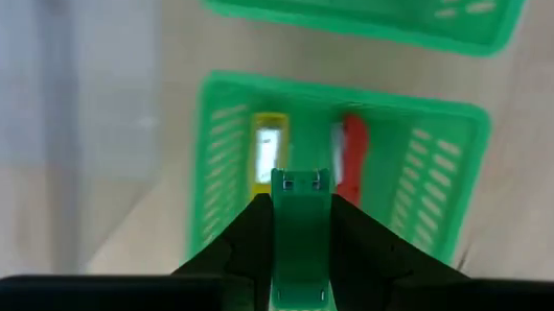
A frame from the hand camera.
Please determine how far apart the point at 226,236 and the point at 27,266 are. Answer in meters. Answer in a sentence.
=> The real-world distance between the point at 226,236 and the point at 27,266 is approximately 0.243 m.
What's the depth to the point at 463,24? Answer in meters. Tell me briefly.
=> The depth of the point at 463,24 is 0.171 m.
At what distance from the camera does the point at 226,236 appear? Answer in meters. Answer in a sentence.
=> The point at 226,236 has a depth from the camera of 0.074 m.
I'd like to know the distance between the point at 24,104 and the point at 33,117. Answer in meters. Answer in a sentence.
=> distance from the point at 24,104 to the point at 33,117 is roughly 0.009 m
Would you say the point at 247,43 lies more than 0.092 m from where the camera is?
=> Yes.
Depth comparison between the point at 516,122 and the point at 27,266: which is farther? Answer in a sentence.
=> Measured from the camera, the farther of the point at 516,122 and the point at 27,266 is the point at 27,266.
